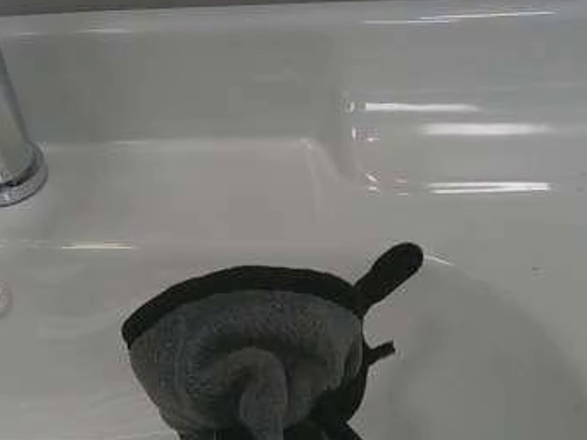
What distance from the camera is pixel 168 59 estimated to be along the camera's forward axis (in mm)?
371

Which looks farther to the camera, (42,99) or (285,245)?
(42,99)

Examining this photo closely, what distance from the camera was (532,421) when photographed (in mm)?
263

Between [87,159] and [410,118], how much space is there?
7.16 inches

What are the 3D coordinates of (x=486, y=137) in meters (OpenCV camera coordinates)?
(0.100, -0.043, 0.371)

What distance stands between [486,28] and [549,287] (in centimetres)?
14.6

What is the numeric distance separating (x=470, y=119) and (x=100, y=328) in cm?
22.6

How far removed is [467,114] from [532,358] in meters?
0.15

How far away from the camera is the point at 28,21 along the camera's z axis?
0.37 m

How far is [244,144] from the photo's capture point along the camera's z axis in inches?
15.38

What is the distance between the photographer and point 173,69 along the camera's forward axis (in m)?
0.37

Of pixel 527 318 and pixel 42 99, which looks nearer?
pixel 527 318

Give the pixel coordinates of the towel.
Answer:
(252,347)

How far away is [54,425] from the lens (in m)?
0.36

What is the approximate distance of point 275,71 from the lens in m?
0.37

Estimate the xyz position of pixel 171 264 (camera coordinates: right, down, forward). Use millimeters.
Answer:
(-61, 22, 330)

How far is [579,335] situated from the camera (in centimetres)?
28.2

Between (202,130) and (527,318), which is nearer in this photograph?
(527,318)
